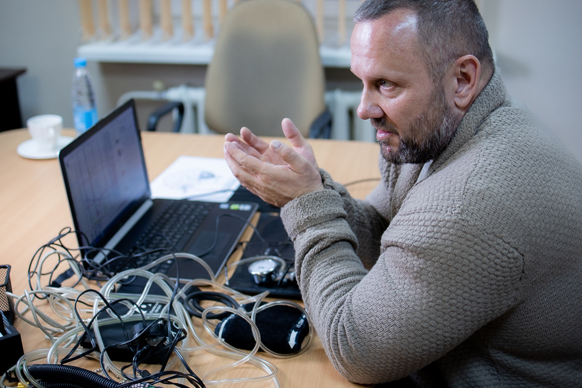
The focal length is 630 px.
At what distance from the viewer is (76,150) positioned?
47.1 inches

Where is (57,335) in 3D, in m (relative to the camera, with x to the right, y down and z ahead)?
(-0.39, 0.24, 1.05)

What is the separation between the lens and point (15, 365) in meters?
0.97

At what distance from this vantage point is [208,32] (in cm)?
274

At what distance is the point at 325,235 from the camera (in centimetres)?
103

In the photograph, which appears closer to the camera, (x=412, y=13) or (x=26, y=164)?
(x=412, y=13)

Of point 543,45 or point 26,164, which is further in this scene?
point 543,45

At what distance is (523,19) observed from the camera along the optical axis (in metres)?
2.56

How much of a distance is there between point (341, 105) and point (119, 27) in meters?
1.09

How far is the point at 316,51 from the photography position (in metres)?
2.33

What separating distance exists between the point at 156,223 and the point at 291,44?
115cm

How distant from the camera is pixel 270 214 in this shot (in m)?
1.49

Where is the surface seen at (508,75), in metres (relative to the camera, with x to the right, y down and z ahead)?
(0.90, -0.49, 2.64)

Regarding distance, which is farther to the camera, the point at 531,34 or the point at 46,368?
the point at 531,34

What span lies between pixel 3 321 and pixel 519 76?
2.26m

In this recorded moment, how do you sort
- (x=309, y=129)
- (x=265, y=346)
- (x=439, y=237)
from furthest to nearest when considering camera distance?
(x=309, y=129)
(x=265, y=346)
(x=439, y=237)

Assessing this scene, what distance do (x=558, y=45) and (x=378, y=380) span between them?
2069 mm

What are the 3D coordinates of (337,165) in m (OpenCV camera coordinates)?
(0.13, -0.08, 1.79)

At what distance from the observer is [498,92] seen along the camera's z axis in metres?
1.04

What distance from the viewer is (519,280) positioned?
89 cm

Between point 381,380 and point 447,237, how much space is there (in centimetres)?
24

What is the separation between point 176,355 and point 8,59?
8.08ft

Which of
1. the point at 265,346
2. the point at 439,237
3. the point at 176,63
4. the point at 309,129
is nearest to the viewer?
the point at 439,237
